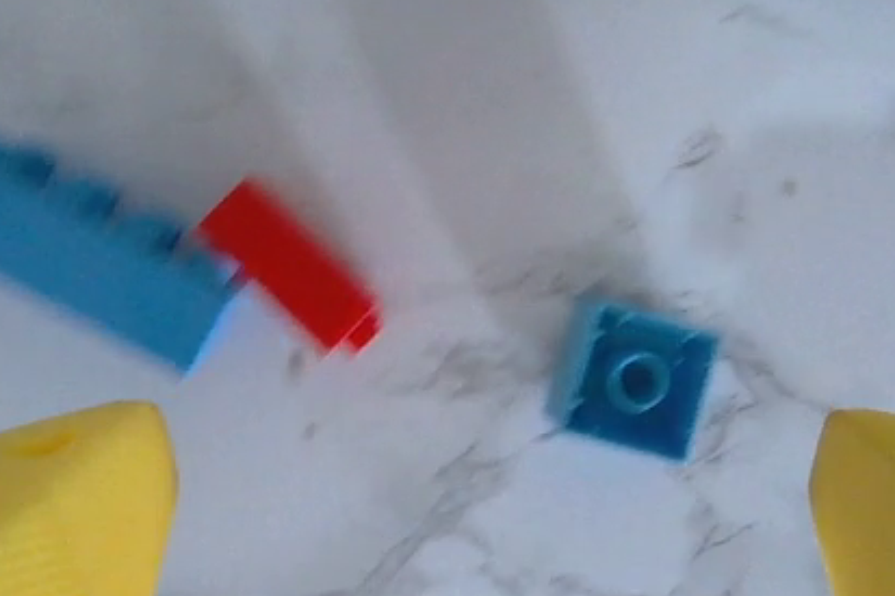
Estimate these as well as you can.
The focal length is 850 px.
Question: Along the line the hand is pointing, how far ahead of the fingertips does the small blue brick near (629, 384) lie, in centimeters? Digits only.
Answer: 8.2

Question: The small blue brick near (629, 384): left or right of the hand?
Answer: right

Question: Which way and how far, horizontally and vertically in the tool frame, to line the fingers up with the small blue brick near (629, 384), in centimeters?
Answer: right 3.1, then down 6.5

